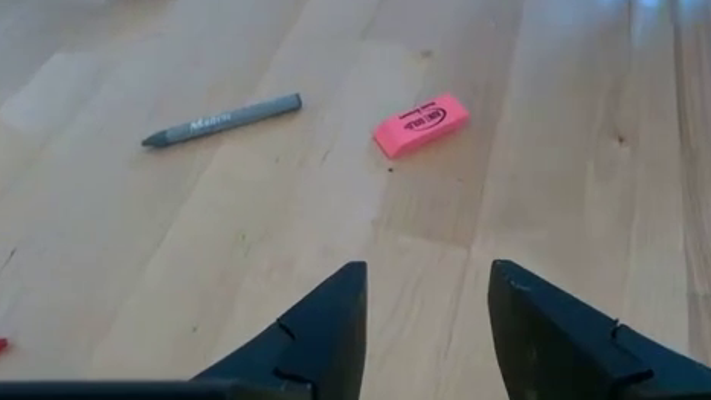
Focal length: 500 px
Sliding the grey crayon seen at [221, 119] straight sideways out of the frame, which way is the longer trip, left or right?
Right

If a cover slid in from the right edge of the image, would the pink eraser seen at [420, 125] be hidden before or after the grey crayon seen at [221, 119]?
Before

